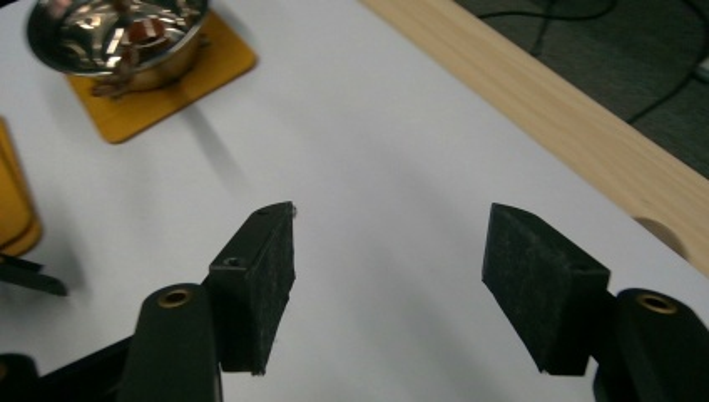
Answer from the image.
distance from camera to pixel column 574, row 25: 135.0 centimeters.
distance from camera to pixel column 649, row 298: 6.6 centimeters.
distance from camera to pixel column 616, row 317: 6.5 centimeters.
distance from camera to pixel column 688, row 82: 121.7 centimeters.
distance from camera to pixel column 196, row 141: 28.3 centimeters.
